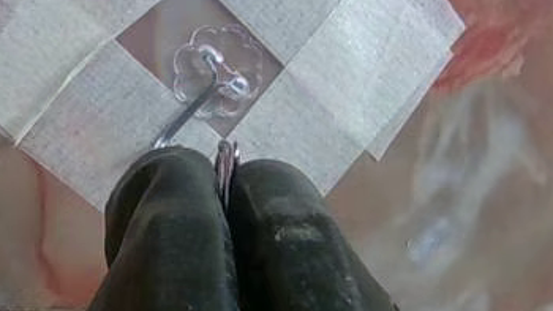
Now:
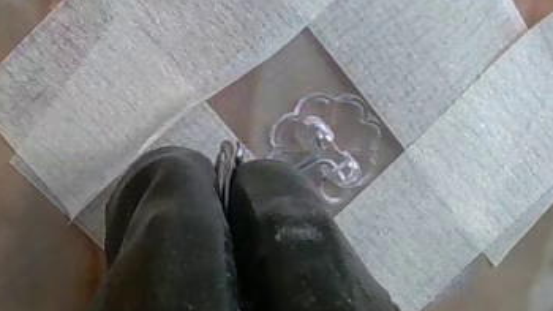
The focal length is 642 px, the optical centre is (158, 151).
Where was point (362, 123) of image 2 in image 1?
[246, 47]
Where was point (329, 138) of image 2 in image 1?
[219, 60]
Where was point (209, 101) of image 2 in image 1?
[118, 39]
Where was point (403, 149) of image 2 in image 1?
[283, 66]
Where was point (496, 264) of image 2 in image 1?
[379, 159]
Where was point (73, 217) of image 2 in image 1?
[18, 142]
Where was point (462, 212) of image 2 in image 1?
[342, 116]
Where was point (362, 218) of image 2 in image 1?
[258, 127]
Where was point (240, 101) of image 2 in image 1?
[144, 38]
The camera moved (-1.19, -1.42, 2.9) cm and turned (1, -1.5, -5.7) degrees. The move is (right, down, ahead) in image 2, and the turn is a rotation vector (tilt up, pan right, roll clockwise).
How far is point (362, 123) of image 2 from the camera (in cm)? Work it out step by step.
Match in image 1: (246, 47)
Lens distortion: small
Without the rotation = (246, 47) rotated by (-1, 1.5, 5.7) degrees = (272, 68)
Shift in x = 272 - 362 = -90 px
Pixels from centre = 272 - 158 = 114 px
Depth = (focal length × move right - pixels from centre × move ahead) / shift = (642 × (-1.19) - 114 × 2.9) / (-90) = (-763.98 - 330.6) / (-90) = -1094.58 / (-90) = 12.2 cm
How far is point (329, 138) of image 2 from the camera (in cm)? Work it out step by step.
Match in image 1: (219, 60)
Lens distortion: small
Without the rotation = (219, 60) rotated by (-1, 1.5, 5.7) degrees = (244, 78)
Shift in x = 244 - 329 = -85 px
Pixels from centre = 244 - 158 = 86 px
Depth = (focal length × move right - pixels from centre × move ahead) / shift = (642 × (-1.19) - 86 × 2.9) / (-85) = (-763.98 - 249.4) / (-85) = -1013.38 / (-85) = 11.9 cm
